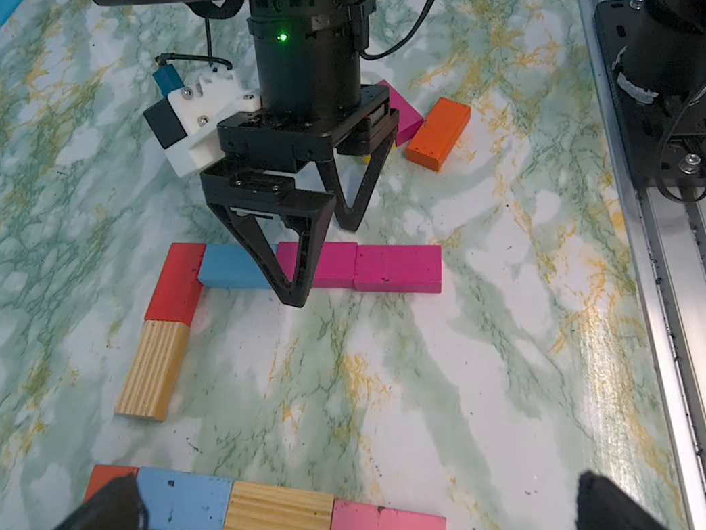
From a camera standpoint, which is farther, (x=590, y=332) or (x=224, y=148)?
(x=590, y=332)

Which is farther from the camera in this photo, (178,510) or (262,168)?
(178,510)

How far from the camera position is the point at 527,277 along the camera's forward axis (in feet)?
1.03

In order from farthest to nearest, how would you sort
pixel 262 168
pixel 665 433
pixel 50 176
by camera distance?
pixel 50 176
pixel 665 433
pixel 262 168

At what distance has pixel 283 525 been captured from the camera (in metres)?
0.25

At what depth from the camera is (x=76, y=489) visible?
0.954ft

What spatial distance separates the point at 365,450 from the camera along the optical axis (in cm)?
27.8

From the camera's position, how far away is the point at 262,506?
0.26 meters

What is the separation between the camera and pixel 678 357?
11.07 inches

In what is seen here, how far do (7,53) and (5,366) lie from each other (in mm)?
416

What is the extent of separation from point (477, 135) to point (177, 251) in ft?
0.84

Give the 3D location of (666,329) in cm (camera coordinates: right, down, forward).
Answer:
(19.4, 3.7, 28.7)

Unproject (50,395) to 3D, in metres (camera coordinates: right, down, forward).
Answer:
(-0.213, 0.085, 0.322)

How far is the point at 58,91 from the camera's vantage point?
0.49 metres

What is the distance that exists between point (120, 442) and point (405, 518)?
0.19m

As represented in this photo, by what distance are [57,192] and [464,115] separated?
1.225 feet

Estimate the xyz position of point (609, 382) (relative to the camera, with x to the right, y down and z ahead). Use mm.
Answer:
(153, 65, 277)

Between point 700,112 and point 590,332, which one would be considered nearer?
point 590,332

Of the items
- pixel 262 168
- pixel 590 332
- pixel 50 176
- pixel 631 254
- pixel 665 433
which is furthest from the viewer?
pixel 50 176

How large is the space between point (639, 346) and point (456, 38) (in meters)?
0.31

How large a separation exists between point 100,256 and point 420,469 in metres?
0.29

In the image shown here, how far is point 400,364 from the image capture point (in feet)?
0.98

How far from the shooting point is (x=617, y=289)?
0.30 meters
